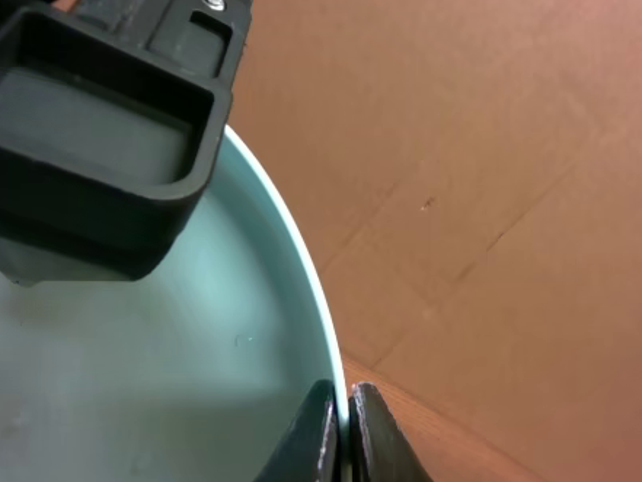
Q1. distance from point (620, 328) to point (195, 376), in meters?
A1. roughly 0.488 m

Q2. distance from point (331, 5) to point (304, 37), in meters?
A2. roughly 0.035 m

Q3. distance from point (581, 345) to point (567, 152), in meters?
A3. roughly 0.205 m

